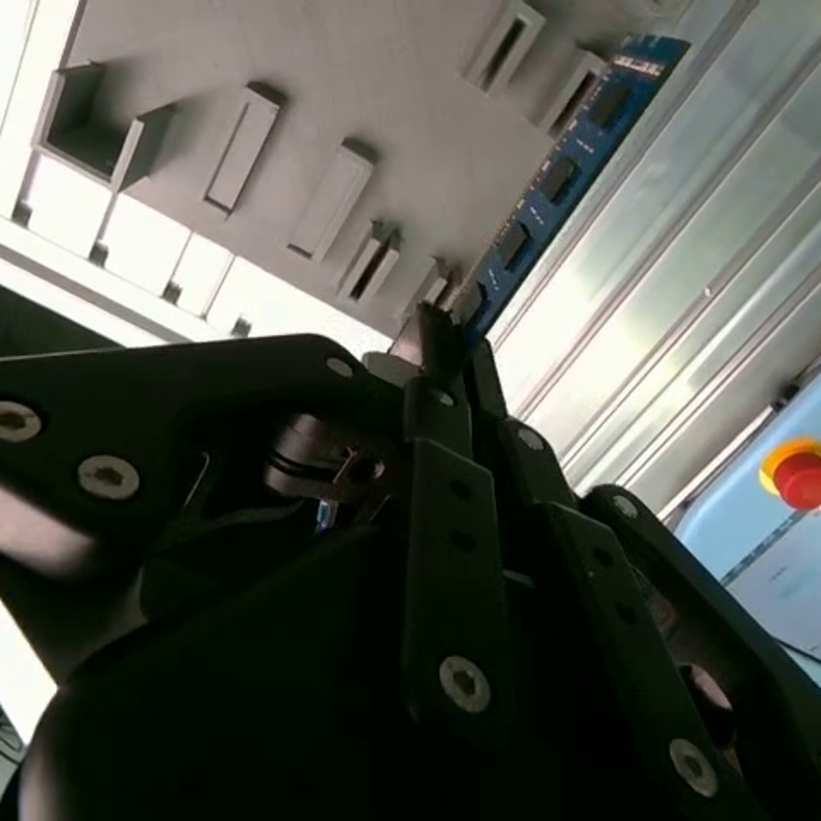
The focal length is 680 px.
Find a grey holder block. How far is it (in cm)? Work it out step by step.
Location: (259, 103)
Edges: (220, 209), (265, 87)
Size in pixels = sqrt((265 - 220)**2 + (209 - 87)**2) = 130 px
Real size ~ 5.7 cm
Depth = focal length * real size / size in pixels = 680 * 5.7 / 130 = 29.8 cm
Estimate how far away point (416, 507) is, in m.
0.088
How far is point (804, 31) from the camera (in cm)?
28.6
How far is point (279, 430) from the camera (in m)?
0.107
